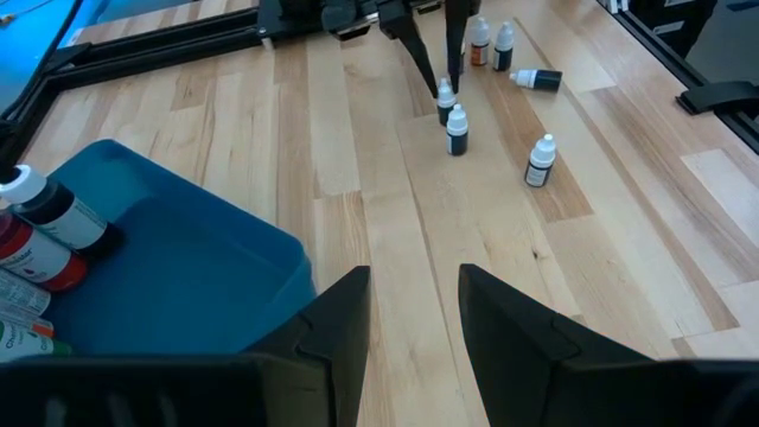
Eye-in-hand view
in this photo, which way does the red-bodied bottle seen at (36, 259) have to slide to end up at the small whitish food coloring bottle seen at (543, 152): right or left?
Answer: Right
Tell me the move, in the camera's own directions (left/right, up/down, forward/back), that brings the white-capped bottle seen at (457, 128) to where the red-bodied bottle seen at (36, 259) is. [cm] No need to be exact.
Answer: 33 cm to the left, 11 cm down, 3 cm back
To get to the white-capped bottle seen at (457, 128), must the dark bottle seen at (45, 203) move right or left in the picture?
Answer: Right
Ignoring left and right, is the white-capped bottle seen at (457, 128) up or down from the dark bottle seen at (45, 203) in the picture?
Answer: Up
